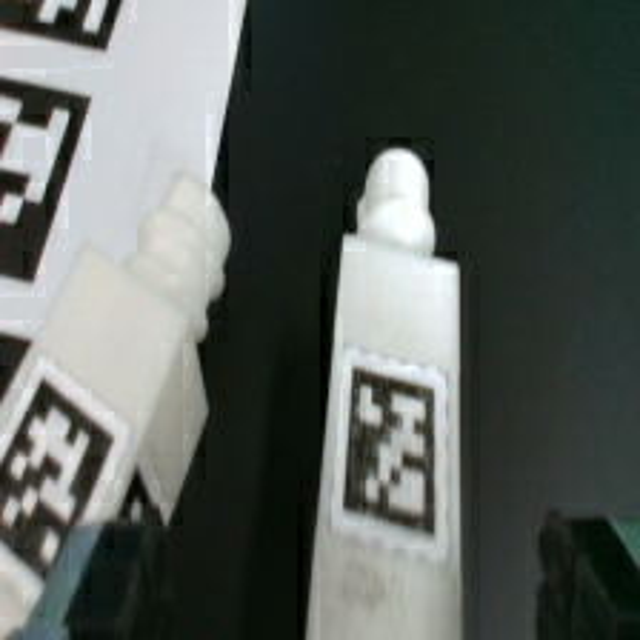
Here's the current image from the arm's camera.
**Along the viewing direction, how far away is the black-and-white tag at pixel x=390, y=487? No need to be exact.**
The camera is separated from the black-and-white tag at pixel x=390, y=487 by 10 cm.

